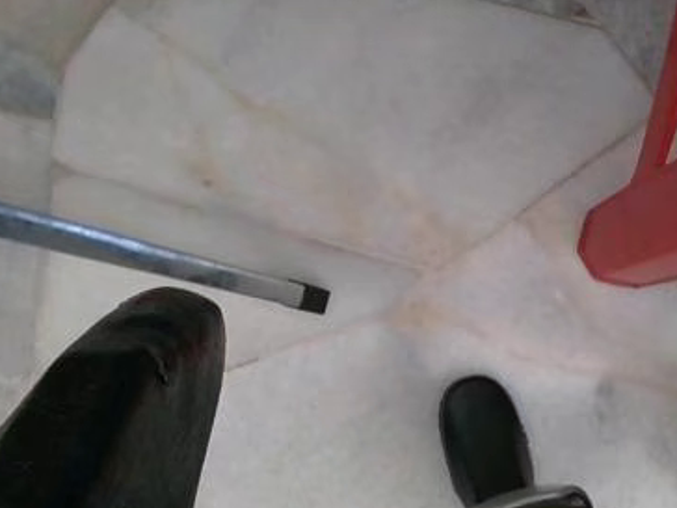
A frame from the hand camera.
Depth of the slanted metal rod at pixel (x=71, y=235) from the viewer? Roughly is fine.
roughly 484 millimeters
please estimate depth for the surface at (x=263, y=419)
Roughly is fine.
roughly 661 millimeters
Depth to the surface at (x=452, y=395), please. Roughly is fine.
roughly 638 millimeters
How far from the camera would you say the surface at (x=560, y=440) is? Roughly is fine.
roughly 637 millimeters
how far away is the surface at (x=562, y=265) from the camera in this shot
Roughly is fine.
roughly 645 millimeters
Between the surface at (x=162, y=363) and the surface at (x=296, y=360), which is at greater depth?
the surface at (x=296, y=360)
